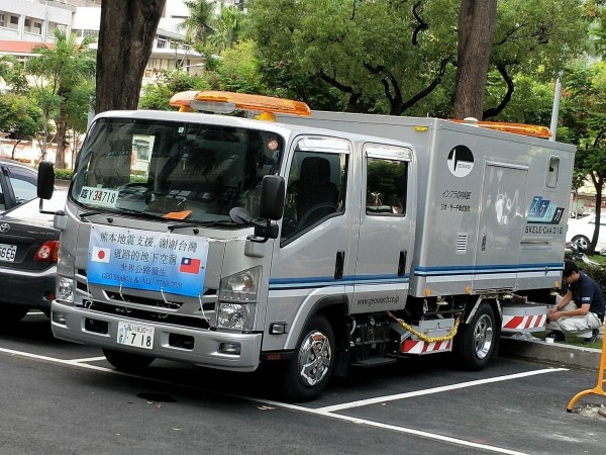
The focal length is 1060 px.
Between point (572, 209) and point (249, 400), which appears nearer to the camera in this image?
point (249, 400)

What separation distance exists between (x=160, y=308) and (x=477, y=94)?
8.94m

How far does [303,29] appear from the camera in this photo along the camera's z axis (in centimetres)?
2722

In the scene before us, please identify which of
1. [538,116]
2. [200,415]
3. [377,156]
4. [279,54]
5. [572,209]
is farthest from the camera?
[572,209]

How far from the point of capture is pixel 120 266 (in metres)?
8.42

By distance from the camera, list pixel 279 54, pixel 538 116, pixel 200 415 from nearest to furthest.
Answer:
pixel 200 415, pixel 279 54, pixel 538 116

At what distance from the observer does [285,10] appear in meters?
28.5

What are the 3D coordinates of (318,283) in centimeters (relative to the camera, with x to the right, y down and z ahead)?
(13, 47, 892)

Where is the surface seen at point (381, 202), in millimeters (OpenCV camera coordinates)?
(714, -226, 9664)

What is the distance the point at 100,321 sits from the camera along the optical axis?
852cm

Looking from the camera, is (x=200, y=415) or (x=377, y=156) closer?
(x=200, y=415)

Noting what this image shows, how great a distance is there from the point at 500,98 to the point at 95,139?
23.5 m

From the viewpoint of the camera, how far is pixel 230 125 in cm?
852

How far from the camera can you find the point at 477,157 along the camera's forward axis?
36.1 feet

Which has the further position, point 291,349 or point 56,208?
point 56,208

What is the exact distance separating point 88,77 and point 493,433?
174 ft

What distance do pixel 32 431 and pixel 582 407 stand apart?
5376mm

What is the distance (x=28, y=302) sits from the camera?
1030cm

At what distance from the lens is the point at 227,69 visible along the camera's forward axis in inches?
1690

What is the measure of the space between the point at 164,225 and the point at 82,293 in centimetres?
98

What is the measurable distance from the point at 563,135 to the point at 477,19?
2048 centimetres

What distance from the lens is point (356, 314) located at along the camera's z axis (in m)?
9.71

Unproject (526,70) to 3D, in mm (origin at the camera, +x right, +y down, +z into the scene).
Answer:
(5723, -4018, 27109)
